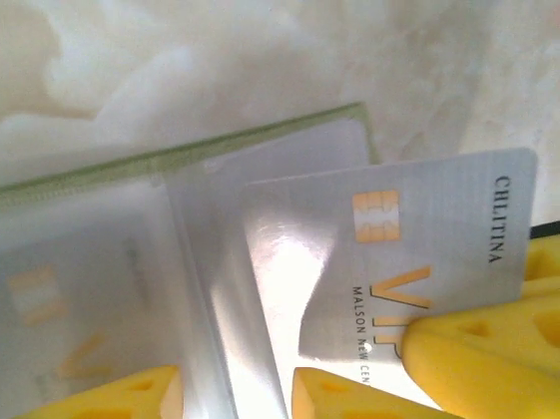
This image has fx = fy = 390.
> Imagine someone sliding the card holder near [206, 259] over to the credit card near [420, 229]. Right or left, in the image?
Right
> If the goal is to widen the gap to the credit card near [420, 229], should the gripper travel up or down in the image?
Down
